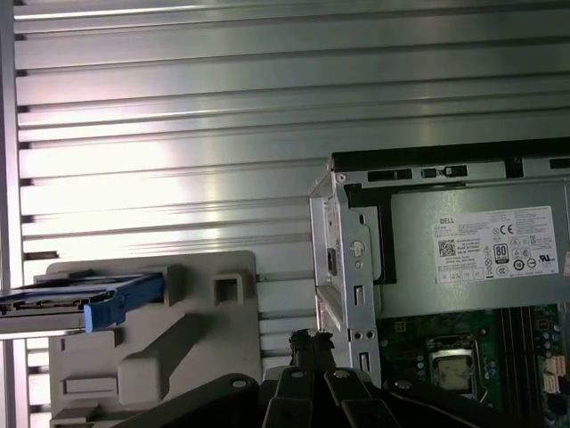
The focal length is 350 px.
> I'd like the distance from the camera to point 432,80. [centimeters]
38.3
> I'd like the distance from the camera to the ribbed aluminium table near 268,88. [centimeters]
38.1
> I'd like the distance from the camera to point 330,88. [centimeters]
38.2
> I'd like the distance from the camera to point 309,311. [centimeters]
37.1
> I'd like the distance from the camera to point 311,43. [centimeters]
38.4
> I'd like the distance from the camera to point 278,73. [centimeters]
38.2
